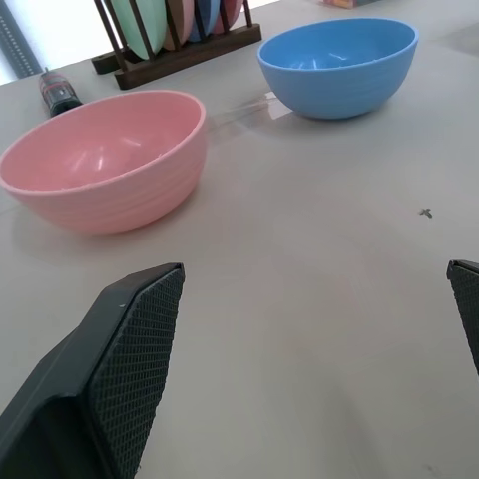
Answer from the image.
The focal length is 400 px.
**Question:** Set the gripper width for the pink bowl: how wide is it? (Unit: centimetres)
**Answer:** 12.3 cm

